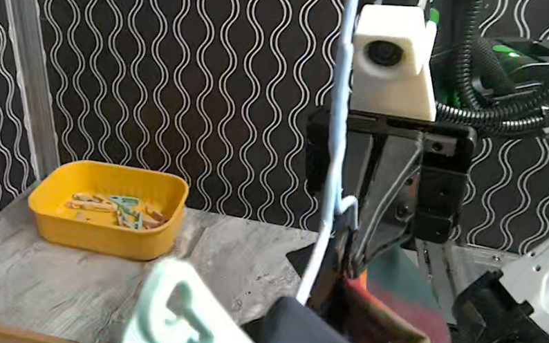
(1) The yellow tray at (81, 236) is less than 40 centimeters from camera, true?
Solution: Nope
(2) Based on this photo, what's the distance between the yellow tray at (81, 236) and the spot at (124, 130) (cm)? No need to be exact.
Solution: About 24 centimeters
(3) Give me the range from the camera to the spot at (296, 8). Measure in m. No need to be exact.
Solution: About 0.70 meters
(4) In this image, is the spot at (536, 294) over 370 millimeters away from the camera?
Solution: Yep
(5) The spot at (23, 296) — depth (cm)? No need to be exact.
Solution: About 63 centimeters
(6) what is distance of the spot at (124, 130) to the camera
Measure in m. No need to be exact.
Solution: About 0.87 meters
